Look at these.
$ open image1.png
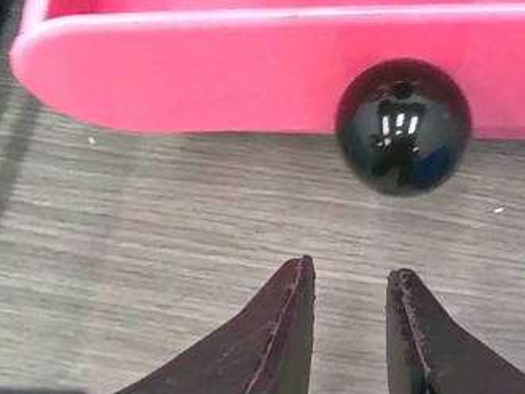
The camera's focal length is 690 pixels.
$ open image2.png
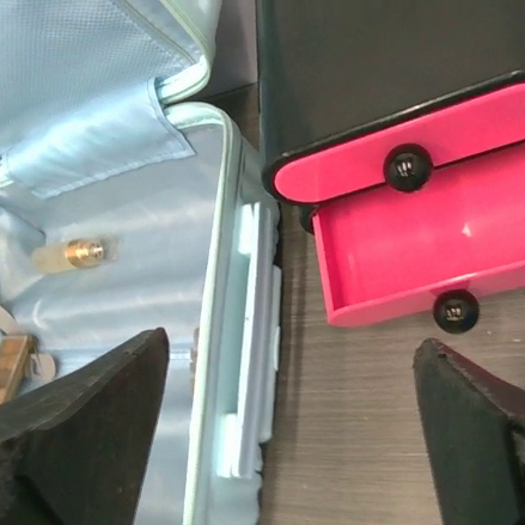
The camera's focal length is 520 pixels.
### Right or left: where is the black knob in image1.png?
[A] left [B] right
B

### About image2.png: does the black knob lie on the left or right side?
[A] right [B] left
A

